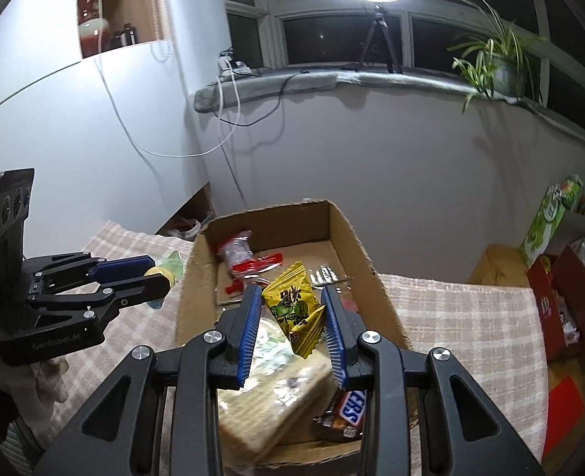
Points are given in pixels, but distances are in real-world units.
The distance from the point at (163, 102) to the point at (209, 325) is 60.1 cm.
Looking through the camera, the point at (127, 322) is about 24.3 cm away.
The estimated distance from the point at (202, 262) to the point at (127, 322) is 14.0 cm.
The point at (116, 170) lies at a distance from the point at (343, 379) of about 59.7 cm.
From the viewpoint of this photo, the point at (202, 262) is 25.5 cm away.
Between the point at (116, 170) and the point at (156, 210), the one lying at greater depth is the point at (156, 210).
